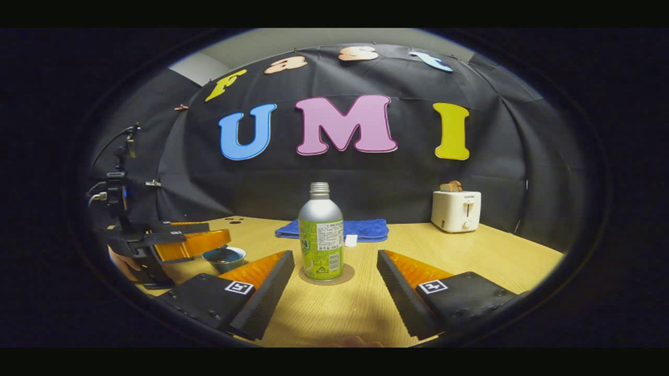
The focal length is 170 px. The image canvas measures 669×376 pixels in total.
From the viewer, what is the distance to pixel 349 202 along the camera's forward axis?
0.62 metres

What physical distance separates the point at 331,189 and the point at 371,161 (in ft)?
0.63

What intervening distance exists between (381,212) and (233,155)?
0.68m

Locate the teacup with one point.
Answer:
(223,258)

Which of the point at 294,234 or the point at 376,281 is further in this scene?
the point at 294,234

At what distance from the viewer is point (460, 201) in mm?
376

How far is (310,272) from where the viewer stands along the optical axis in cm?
24.6

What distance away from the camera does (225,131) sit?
1.888ft

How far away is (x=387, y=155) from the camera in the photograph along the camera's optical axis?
22.01 inches

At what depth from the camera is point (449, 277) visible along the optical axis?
2.90 inches

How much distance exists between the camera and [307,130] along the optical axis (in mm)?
579

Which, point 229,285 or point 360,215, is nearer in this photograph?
point 229,285

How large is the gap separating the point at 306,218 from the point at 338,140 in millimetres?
426

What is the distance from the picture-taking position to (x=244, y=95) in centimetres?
53.7

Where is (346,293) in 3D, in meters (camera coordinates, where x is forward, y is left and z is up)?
(0.206, -0.016, -0.171)

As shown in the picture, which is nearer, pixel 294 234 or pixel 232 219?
pixel 294 234

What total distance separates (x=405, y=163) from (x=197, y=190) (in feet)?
2.95

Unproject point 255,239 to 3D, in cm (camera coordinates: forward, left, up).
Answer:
(43.6, 24.0, -16.0)
